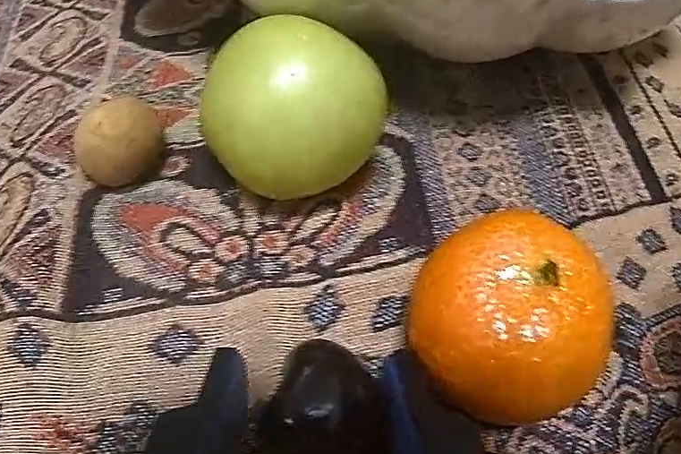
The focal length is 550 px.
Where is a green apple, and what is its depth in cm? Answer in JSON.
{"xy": [291, 107], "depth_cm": 12.6}
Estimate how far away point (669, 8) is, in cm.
13.0
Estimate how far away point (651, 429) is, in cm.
11.7
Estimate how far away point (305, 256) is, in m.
0.144
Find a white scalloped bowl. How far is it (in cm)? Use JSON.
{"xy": [463, 13], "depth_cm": 12.9}
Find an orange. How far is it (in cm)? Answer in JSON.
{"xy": [513, 313], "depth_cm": 9.9}
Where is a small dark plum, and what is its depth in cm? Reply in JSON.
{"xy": [325, 412], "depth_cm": 10.3}
